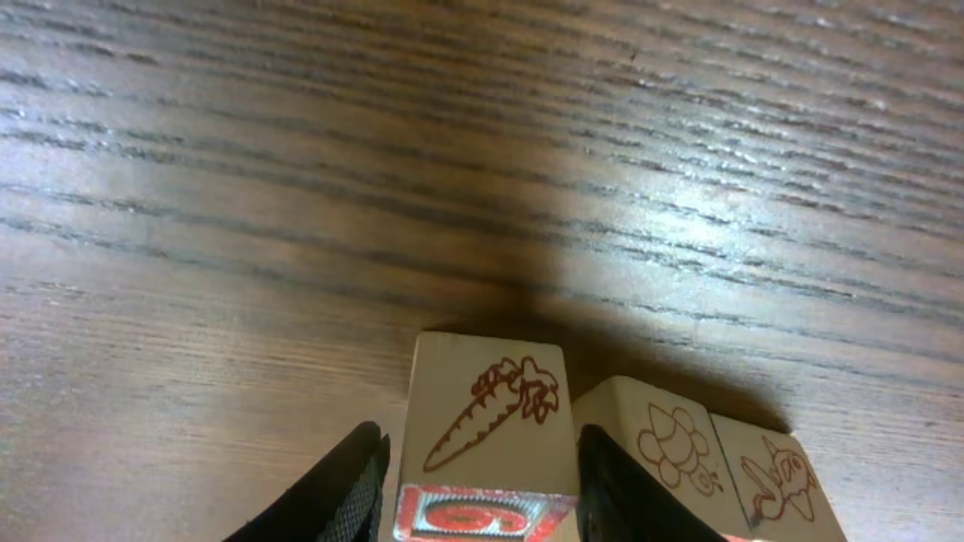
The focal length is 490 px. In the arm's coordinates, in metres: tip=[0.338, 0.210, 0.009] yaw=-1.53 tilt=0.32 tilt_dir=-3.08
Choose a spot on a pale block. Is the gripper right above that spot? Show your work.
Pale block: at (490, 473)
Spot straight below the gripper: (476, 448)
Error right in the image ≈ 0.002 m
Error up in the image ≈ 0.011 m, ignoring height (the point only appears below the landing spot because of the viewpoint)
Image right, in the arm's axes = (cos(yaw), sin(yaw)) = (cos(-1.53), sin(-1.53)) = (0.041, -0.999)
Image up, in the arm's axes = (-sin(yaw), cos(yaw)) = (0.999, 0.041)
Move = error right · image right + error up · image up = 0.002 · (0.041, -0.999) + 0.011 · (0.999, 0.041) = (0.011, -0.002) m
Goal = tip + move = (0.338, 0.210) + (0.011, -0.002) = (0.349, 0.208) m
Distance to move = √(0.011² + (-0.002)²) = 0.011 m
Lined up (within 0.02 m)? 0.011 < 0.02, so yes
